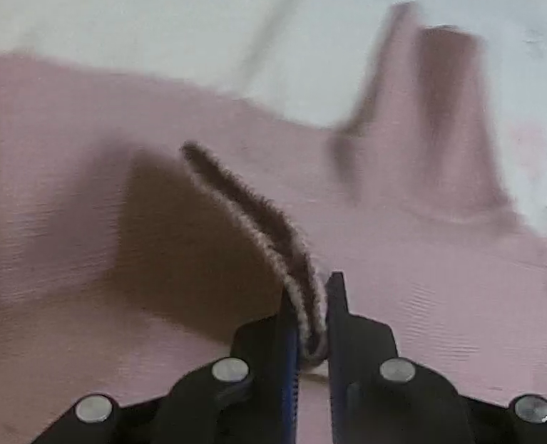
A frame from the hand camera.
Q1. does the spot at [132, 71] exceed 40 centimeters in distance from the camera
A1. No.

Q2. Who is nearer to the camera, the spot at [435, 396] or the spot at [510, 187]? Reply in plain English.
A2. Looks like the spot at [435, 396].

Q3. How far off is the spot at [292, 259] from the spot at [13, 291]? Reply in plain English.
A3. approx 10.7 centimeters

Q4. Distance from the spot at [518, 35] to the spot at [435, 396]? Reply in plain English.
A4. roughly 48.1 centimeters

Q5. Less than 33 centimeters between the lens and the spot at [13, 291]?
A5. Yes.

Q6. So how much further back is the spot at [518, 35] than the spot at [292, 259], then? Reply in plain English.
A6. The spot at [518, 35] is 28.6 centimeters farther back.

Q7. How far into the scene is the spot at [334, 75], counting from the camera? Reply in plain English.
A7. The spot at [334, 75] sits about 25.4 centimeters away.

